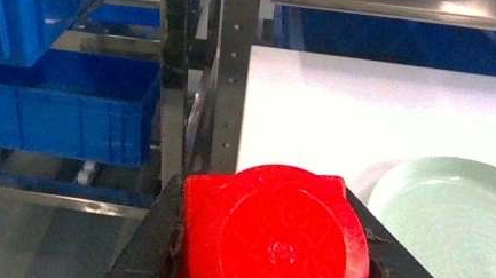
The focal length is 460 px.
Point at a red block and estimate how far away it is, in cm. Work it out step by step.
Location: (276, 261)
Edges: (184, 259), (368, 259)
Size in the image = 368 - 184 = 184 px
Actual size ≈ 2.8 cm
Distance = focal length · actual size / size in the image = 460 · 2.8 / 184 = 7.0 cm
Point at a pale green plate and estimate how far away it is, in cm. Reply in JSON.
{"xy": [487, 232], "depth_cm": 35.8}
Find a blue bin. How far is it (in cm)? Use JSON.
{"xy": [77, 106], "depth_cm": 97.3}
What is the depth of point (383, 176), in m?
0.376
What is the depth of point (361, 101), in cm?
49.3
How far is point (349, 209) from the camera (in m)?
0.076
